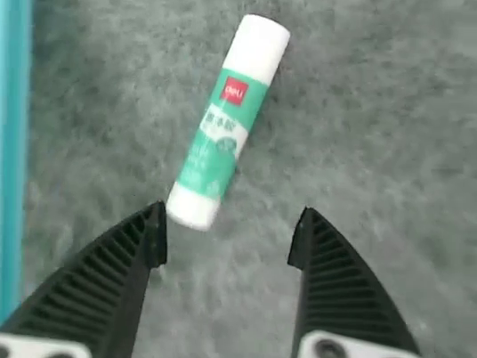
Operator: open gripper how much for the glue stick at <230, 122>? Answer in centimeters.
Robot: Something like 2.0 cm.
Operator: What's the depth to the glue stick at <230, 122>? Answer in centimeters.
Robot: It's 15.8 cm away.
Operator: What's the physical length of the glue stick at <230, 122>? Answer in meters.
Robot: It's about 0.089 m long.
